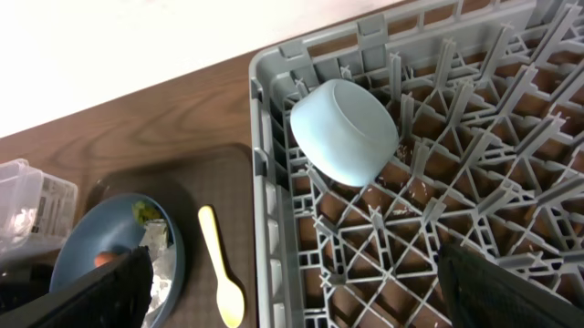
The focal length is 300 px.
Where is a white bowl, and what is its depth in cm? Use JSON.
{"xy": [341, 122], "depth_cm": 28.5}
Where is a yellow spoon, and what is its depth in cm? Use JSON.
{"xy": [230, 295], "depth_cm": 35.5}
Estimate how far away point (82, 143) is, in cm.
56.1
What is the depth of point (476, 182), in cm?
31.6
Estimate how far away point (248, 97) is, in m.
0.473
